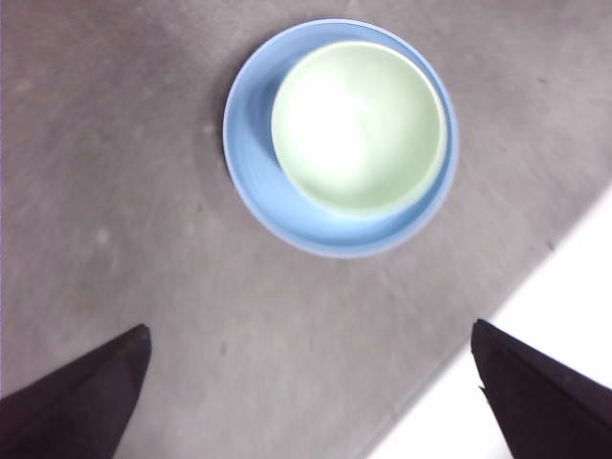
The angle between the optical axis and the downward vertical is 8°.
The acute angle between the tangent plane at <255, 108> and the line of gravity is 61°.
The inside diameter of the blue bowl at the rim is 19.5 centimeters.
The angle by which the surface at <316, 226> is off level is 20°.
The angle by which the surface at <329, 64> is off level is 75°.
